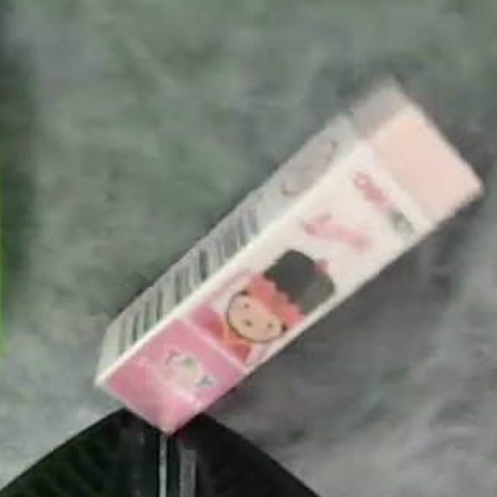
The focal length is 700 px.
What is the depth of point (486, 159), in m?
0.11
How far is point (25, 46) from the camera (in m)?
0.10
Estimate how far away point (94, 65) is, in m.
0.10
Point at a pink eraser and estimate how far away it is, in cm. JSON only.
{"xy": [380, 177], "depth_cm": 9.6}
